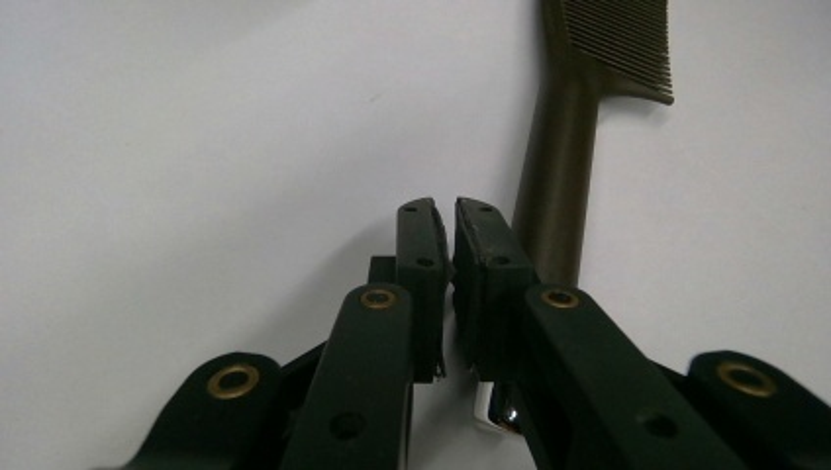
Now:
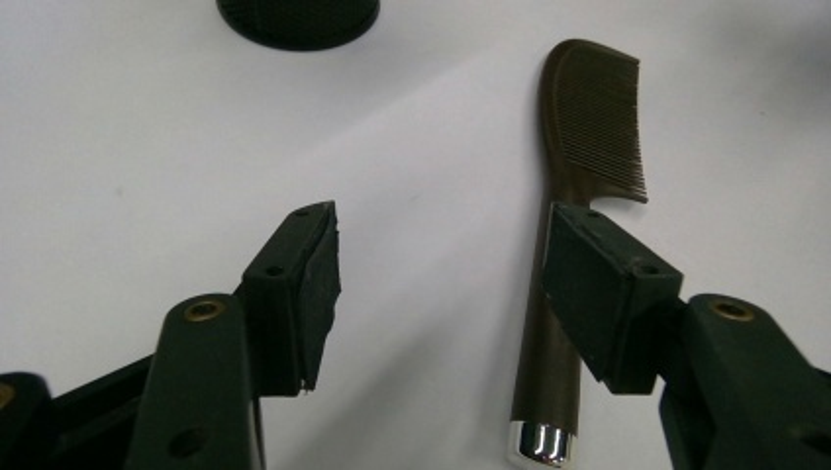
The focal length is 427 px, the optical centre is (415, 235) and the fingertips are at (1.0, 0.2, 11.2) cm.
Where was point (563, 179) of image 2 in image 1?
[566, 70]
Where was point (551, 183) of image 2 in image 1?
[552, 77]
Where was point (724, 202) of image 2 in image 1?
[767, 105]
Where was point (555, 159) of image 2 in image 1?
[556, 45]
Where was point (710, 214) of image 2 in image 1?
[749, 119]
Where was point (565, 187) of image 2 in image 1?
[568, 81]
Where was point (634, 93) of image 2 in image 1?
out of view
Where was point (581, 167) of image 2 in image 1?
[590, 57]
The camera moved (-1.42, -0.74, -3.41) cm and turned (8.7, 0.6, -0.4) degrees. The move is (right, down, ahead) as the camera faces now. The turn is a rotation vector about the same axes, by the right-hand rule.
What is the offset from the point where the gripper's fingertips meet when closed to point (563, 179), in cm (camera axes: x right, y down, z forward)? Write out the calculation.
In image 1: (566, 70)
Lens distortion: small
Corrected for the turn = (566, 70) rotated by (-8.7, -0.6, 0.4) degrees = (555, 142)
Shift in y = 142 - 179 = -37 px
Pixels from centre = 142 - 235 = -93 px
Depth = (focal length * move down - pixels from centre * move ahead) / shift = (427 * (-0.74) - (-93) * (-3.41)) / (-37) = (-315.98 - 317.13) / (-37) = -633.11 / (-37) = 17.1 cm
Right of the camera = (x - centre x) * depth / focal length = (563 - 415) * 17.1 / 427 = 5.9 cm
Down from the camera = (y - centre y) * depth / focal length = (179 - 235) * 17.1 / 427 = -2.2 cm
From the fingertips = (right, down, depth) - fingertips = (5.9, -2.2, 17.1) - (1.0, 0.2, 11.2) = (4.9, -2.4, 5.9) cm
Between the fingers? no
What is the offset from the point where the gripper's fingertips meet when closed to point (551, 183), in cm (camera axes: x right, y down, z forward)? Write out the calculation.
In image 1: (552, 77)
Lens distortion: small
Corrected for the turn = (552, 77) rotated by (-8.7, -0.6, 0.4) degrees = (542, 149)
Shift in y = 149 - 183 = -34 px
Pixels from centre = 149 - 235 = -86 px
Depth = (focal length * move down - pixels from centre * move ahead) / shift = (427 * (-0.74) - (-86) * (-3.41)) / (-34) = (-315.98 - 293.26) / (-34) = -609.24 / (-34) = 17.9 cm
Right of the camera = (x - centre x) * depth / focal length = (551 - 415) * 17.9 / 427 = 5.7 cm
Down from the camera = (y - centre y) * depth / focal length = (183 - 235) * 17.9 / 427 = -2.2 cm
From the fingertips = (right, down, depth) - fingertips = (5.7, -2.2, 17.9) - (1.0, 0.2, 11.2) = (4.7, -2.4, 6.7) cm
Between the fingers? no
